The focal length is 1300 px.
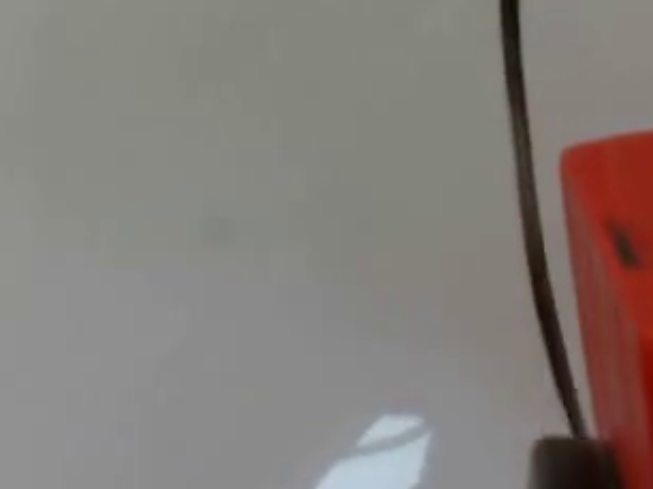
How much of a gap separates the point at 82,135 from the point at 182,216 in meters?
0.014

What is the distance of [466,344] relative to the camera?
150 millimetres

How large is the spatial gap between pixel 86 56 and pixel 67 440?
45mm

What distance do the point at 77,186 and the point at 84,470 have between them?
0.034 metres

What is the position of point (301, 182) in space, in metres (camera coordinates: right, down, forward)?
(-0.003, -0.007, 0.147)

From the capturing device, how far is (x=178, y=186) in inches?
5.84

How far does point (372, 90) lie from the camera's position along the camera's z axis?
14.5cm

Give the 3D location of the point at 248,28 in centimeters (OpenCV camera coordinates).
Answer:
(-0.9, -2.4, 14.4)

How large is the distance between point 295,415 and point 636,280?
0.066 meters

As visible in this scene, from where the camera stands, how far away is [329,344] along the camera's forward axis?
5.95 inches

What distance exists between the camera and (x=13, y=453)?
0.156m

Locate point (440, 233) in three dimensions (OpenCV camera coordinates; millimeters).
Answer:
(13, -1, 148)

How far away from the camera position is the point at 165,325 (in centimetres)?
15.2

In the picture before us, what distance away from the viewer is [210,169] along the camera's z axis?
0.484 ft

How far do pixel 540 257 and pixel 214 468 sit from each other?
4.6 centimetres

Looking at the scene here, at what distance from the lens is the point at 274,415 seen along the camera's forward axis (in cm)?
15.3

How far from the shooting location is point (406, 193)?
14.7cm

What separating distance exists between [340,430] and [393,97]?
0.040 metres
